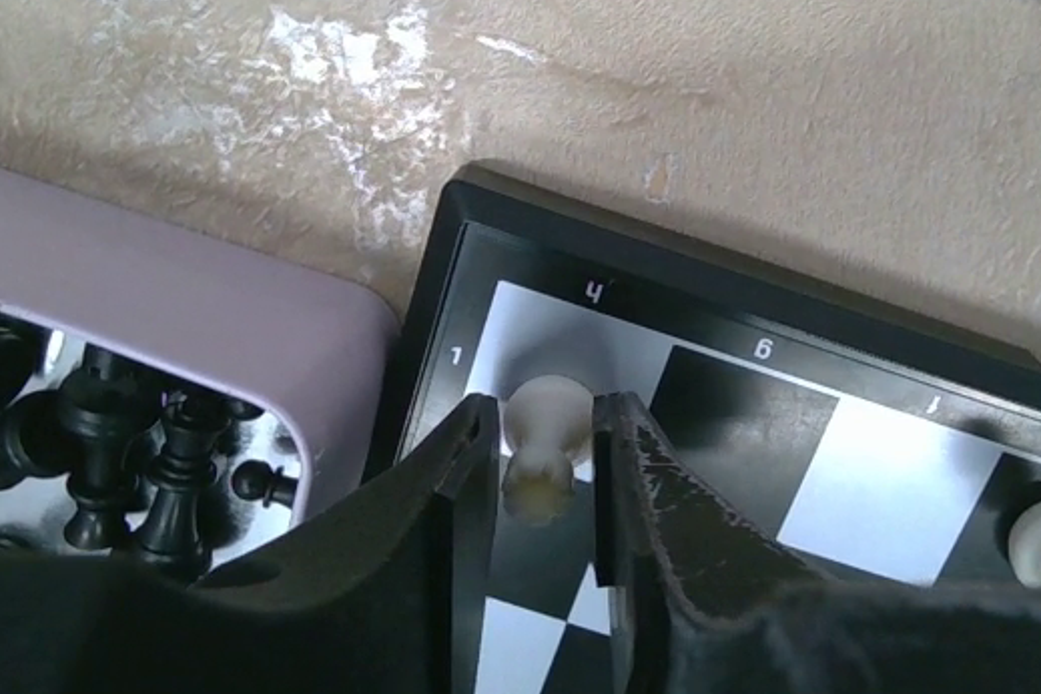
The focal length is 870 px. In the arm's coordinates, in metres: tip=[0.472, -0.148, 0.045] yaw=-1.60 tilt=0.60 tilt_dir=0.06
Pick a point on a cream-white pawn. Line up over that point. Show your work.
Cream-white pawn: pixel (544, 414)
Where the gripper would land: (557, 412)
Offset right in the picture: about -0.003 m
Offset up in the picture: about 0.000 m
Picture right, in the arm's axes = (cos(yaw), sin(yaw)) = (cos(-1.60), sin(-1.60)) = (-0.029, -1.000)
Picture up, in the arm's axes = (-sin(yaw), cos(yaw)) = (1.000, -0.029)
Move = offset right * picture right + offset up * picture up = -0.003 * (-0.029, -1.000) + 0.000 * (1.000, -0.029) = (0.000, 0.003) m
Target = tip + move = (0.472, -0.148) + (0.000, 0.003) = (0.472, -0.145) m
Distance to move = sqrt(0.000^2 + 0.003^2) = 0.003 m
Lined up before the move (within 0.02 m)? 0.003 < 0.02, so yes
